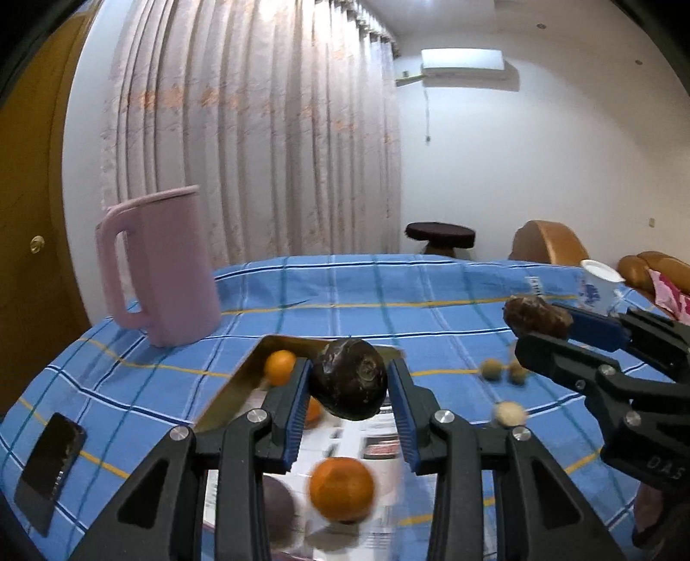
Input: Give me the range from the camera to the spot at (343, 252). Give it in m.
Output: 1.874 m
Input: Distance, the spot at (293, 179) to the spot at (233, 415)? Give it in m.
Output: 1.351 m
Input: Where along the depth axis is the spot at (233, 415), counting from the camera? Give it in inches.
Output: 8.4 in
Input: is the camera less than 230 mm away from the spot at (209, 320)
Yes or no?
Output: no
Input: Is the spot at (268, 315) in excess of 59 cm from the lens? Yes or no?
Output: no
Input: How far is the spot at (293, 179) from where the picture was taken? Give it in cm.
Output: 132.3 cm
